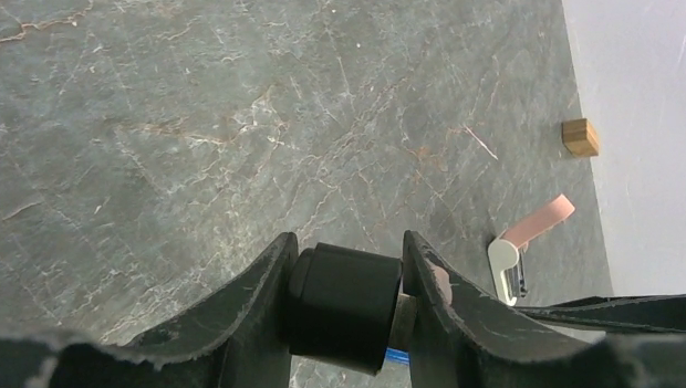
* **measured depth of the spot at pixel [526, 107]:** 20.0 in
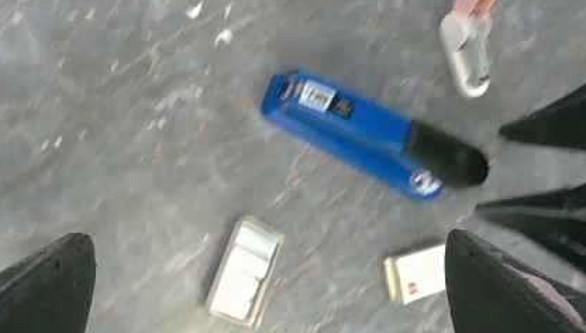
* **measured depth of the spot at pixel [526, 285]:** 4.1 in
